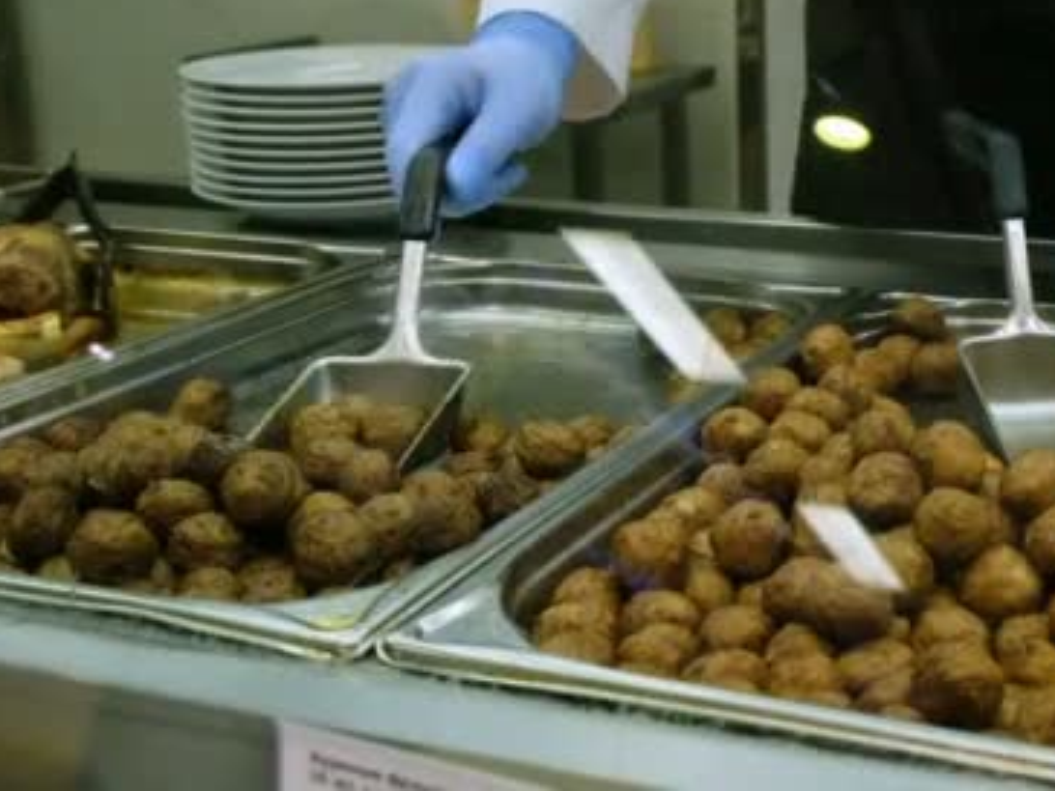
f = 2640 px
Operator: Distance of the white ceramic plate seen at [305, 68] from the lens (cm)? Leave out the unit.
Robot: 222
Operator: Where along the depth axis is the blue latex glove seen at [482, 105], counting from the camera (cm)? Leave out the unit.
Robot: 182
Operator: Tell me the distance from the camera to the fried meatball seen at [827, 601]. In cm, please. Leave out the unit.
Robot: 137
Operator: In terms of depth, which comes first from the camera: pixel [839, 137] or the white sleeve cuff seen at [572, 7]?
Robot: white sleeve cuff seen at [572, 7]
Operator: How far is the metal serving scoop seen at [1036, 352] from where the picture was taken (cm)? Leave out the unit.
Robot: 171
Operator: camera to pixel [143, 131] distance pls
In cm, please. Leave out the unit.
Robot: 294
